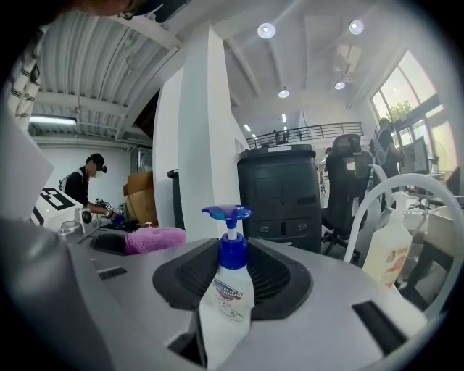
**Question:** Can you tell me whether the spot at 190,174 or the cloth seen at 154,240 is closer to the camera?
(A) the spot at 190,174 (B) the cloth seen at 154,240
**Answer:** B

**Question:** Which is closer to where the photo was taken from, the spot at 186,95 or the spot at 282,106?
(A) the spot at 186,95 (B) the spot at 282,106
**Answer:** A

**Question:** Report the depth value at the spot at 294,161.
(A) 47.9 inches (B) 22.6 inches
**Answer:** B

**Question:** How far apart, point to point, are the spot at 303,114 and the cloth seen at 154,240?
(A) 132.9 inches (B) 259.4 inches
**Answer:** B

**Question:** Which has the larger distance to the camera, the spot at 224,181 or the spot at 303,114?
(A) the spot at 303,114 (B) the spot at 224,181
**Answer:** A

